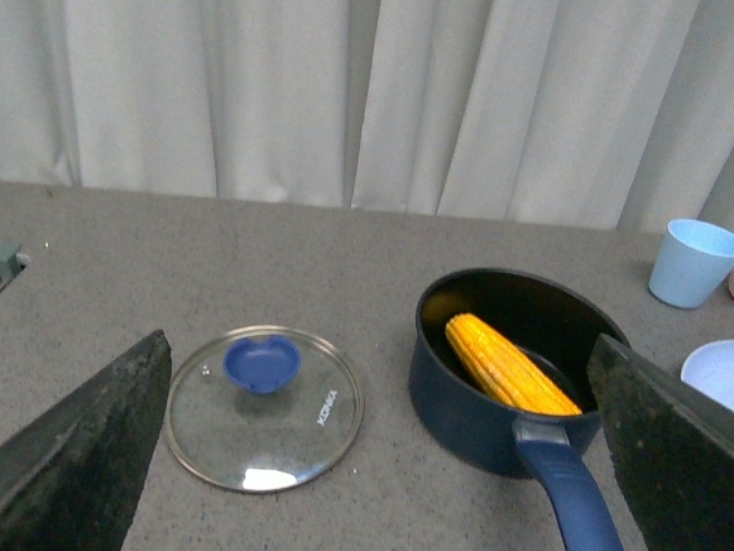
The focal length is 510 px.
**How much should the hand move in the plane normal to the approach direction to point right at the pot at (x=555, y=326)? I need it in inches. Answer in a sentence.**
It's 7.9 inches right and 8.7 inches down in the gripper's frame.

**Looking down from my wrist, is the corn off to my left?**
No

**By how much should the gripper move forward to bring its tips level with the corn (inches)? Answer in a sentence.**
I'd say 9.0 inches.

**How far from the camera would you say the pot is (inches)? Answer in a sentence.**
It's about 18.3 inches away.

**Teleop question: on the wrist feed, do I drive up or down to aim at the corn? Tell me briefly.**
Should be down.

